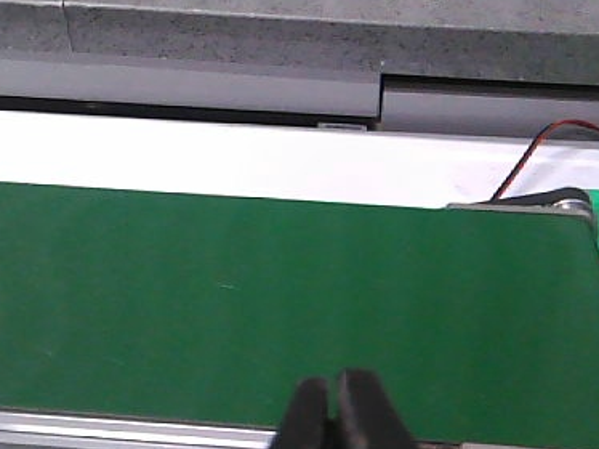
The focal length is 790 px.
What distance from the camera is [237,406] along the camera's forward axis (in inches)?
12.67

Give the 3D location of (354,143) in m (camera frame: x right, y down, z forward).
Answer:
(0.042, -0.061, 0.594)

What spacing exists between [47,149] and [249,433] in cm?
34.6

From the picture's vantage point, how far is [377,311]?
0.362m

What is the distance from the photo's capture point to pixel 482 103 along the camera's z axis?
0.592 meters

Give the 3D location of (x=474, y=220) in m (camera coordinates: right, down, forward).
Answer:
(0.092, -0.002, 0.411)

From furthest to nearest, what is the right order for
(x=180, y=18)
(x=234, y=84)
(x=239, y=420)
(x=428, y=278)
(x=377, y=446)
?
(x=234, y=84)
(x=180, y=18)
(x=428, y=278)
(x=239, y=420)
(x=377, y=446)

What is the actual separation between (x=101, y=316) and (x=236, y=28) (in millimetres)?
267

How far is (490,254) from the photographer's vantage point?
0.391 meters

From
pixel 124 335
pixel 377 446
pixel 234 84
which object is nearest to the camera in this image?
pixel 377 446

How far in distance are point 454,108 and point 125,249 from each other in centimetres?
30.3

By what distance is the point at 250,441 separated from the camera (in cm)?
31.6

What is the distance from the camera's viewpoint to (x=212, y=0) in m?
0.566

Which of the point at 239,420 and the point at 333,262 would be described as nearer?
the point at 239,420

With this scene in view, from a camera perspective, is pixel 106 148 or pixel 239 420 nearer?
pixel 239 420

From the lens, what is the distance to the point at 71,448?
328mm

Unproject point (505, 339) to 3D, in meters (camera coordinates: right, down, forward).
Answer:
(0.091, 0.051, 0.348)

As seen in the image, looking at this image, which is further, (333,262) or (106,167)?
(106,167)

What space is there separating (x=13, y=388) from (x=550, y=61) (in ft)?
1.322

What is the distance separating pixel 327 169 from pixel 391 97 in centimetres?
8.2

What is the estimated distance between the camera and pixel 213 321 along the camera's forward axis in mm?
358

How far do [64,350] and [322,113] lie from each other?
0.326 m

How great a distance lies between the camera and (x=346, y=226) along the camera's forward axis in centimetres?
41.0
